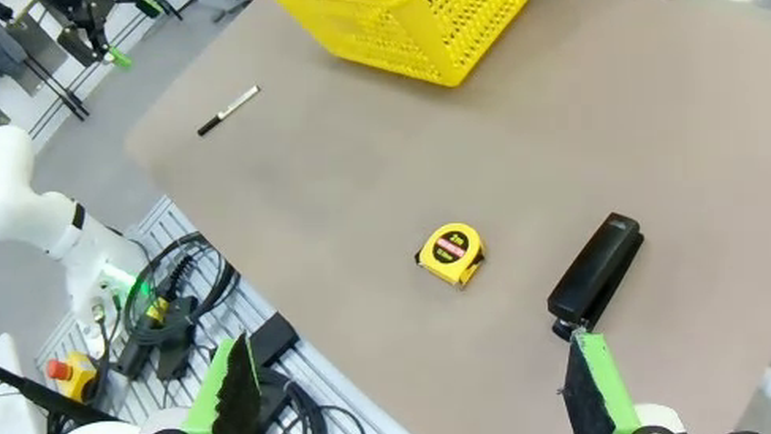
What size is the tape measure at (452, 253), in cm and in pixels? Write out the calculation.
Physical span ~ 6.1 cm
Edge pixels: (436, 276), (471, 227)
Apparent span = sqrt((471 - 436)**2 + (276 - 227)**2) = 60 px
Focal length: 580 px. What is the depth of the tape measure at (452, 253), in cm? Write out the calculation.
Distance = focal length * physical span / apparent span = 580 * 6.1 / 60 = 59.0 cm
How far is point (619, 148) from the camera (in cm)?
57.5
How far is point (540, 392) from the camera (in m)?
0.461
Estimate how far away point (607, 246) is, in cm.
47.2
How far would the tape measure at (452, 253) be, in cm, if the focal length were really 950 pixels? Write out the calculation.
Distance = focal length * physical span / apparent span = 950 * 6.1 / 60 = 96.6 cm
